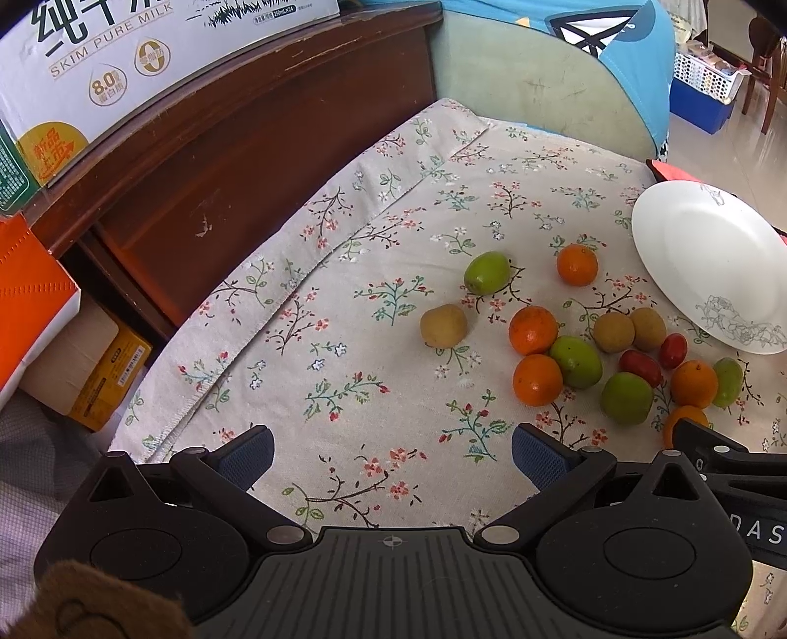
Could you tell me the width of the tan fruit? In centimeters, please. About 3.1 centimetres across.
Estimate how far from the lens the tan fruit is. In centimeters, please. 22.4 centimetres from the camera.
